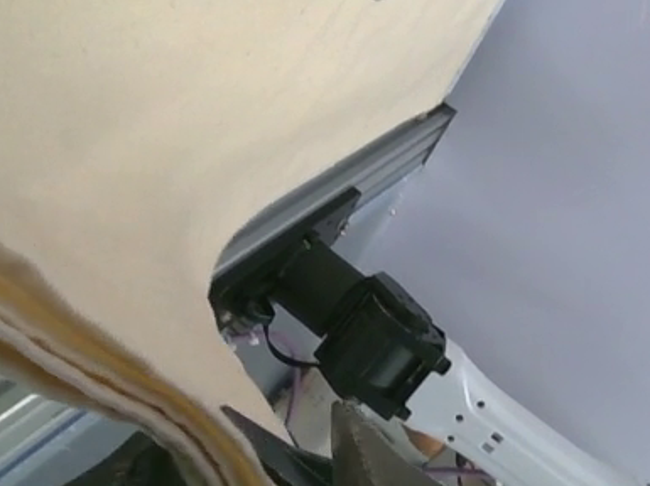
farther from viewpoint the point at (525, 415) vs the point at (610, 51) ... the point at (610, 51)
distance from camera to the point at (269, 257) ... 49.7 cm
the point at (647, 265) distance to camera ... 67.7 cm
the point at (581, 68) camera depth ... 63.7 cm
lens-to-point at (318, 31) distance ... 34.1 cm
the point at (311, 159) camera distance ... 46.0 cm
straight-line distance the point at (610, 51) to the point at (581, 68) ... 2.8 cm
